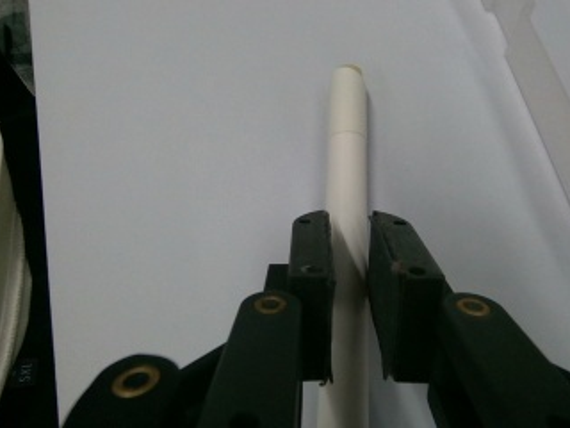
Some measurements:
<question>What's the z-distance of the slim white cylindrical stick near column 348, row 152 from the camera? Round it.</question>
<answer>About 11 centimetres from the camera.</answer>
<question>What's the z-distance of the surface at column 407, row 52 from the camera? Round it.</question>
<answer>About 15 centimetres from the camera.</answer>
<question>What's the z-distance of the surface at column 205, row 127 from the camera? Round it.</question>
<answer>About 15 centimetres from the camera.</answer>
